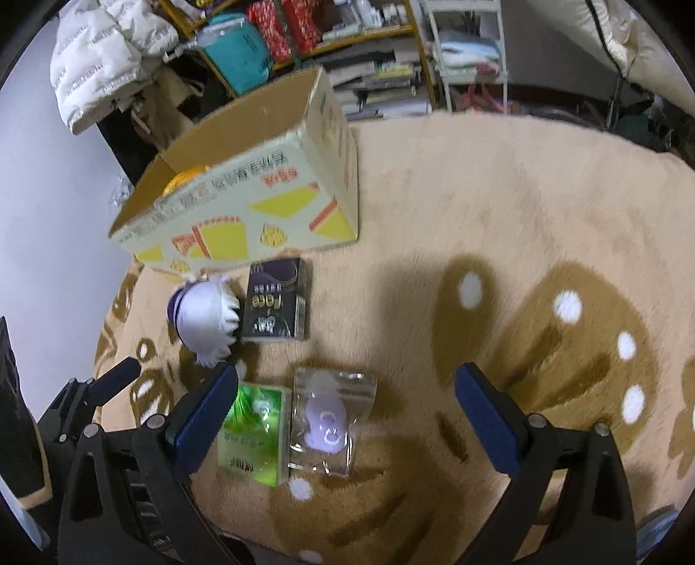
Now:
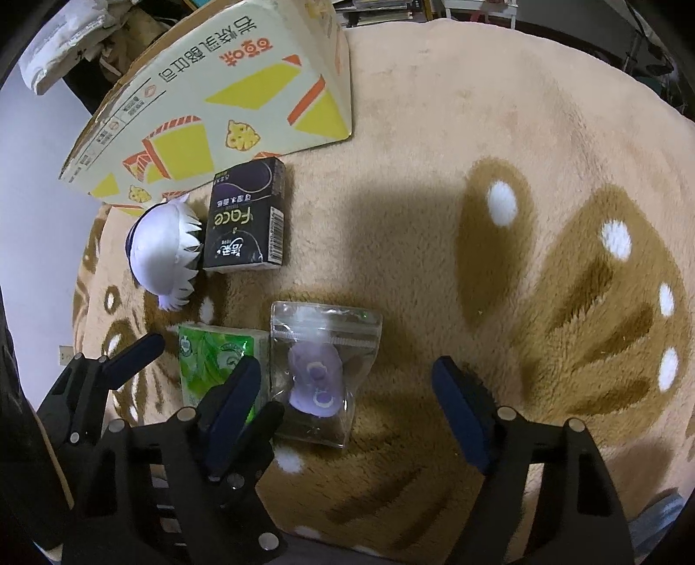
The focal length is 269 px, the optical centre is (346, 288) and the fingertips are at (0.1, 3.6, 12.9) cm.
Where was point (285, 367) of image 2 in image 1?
[303, 416]
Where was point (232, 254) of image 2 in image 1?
[266, 330]
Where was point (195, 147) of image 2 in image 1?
[235, 240]
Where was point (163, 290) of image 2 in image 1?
[204, 350]
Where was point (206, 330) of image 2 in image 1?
[243, 385]
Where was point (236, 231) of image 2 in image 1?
[269, 312]
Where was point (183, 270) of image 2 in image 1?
[224, 337]
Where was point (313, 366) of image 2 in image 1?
[325, 415]
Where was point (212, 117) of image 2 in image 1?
[251, 220]
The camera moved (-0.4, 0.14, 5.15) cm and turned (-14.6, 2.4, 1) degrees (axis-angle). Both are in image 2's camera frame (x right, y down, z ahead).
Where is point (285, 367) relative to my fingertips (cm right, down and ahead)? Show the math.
Match in image 1: (303, 416)
Lens distortion: too large to triangulate
Depth ≈ 13.7 cm
Right of the camera ≈ -3.2 cm
Down from the camera ≈ 4.2 cm
From the fingertips = (right, down, depth) - fingertips = (-3.2, 4.2, 13.7) - (0.1, 3.6, 12.9) = (-3.3, 0.6, 0.8) cm
Between the fingers? maybe
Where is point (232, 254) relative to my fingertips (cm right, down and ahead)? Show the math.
Match in image 1: (266, 330)
Lens distortion: too large to triangulate
Depth ≈ 13.6 cm
Right of the camera ≈ -6.2 cm
Down from the camera ≈ -1.8 cm
From the fingertips = (right, down, depth) - fingertips = (-6.2, -1.8, 13.6) - (0.1, 3.6, 12.9) = (-6.3, -5.4, 0.7) cm
Between the fingers? no
